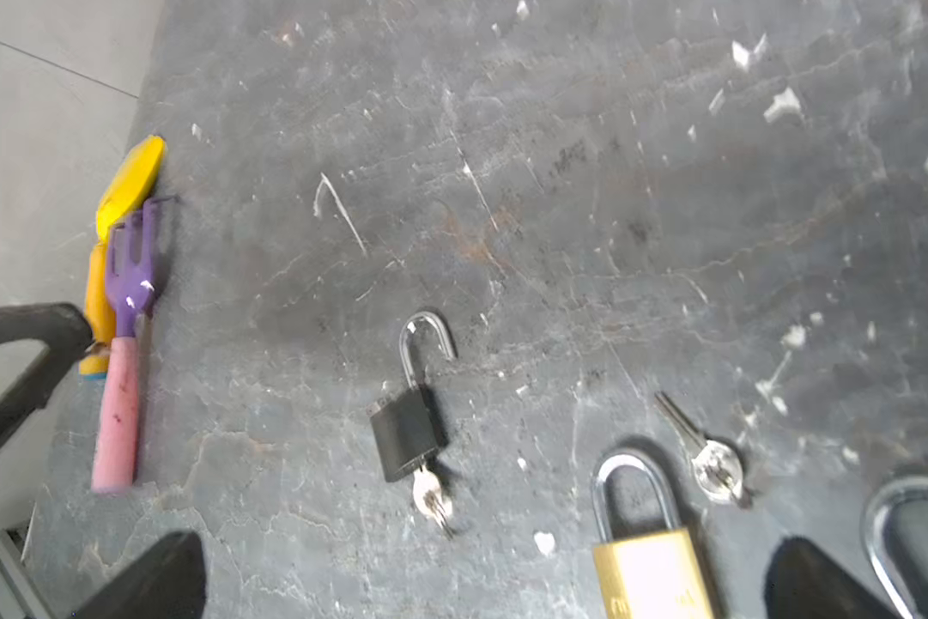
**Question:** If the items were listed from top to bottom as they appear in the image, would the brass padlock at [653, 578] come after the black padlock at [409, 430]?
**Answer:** Yes.

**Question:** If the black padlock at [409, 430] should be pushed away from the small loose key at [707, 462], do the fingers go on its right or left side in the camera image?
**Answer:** Right.

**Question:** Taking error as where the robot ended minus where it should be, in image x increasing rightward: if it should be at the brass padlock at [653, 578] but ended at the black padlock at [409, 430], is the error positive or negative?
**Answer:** Negative.

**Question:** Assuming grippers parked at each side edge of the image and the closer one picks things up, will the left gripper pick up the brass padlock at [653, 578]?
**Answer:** No.

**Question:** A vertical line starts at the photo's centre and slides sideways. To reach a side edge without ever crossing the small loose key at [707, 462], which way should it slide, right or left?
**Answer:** Left.

